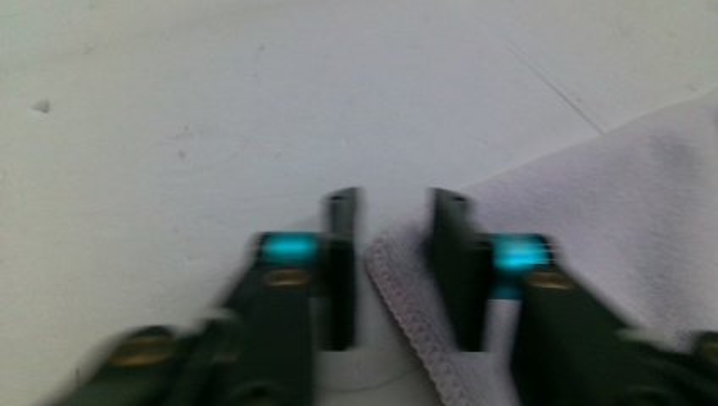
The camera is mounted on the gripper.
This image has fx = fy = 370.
Please compare the cloth at (610,195) and the surface at (325,291) and say which is nearer to the camera. Tell me briefly.

The surface at (325,291) is nearer.

How far do you reckon the cloth at (610,195) is from the surface at (630,295)? In mm, please. Tell me briefly.

I'd say 32 millimetres.

From where this photo was taken, how far away is the surface at (356,373)? In mm, please. Tell me briefly.

Approximately 94 millimetres.

How far into the scene is the surface at (347,43), counting from the camera? In mm, please. Tell me briefly.

165 millimetres.

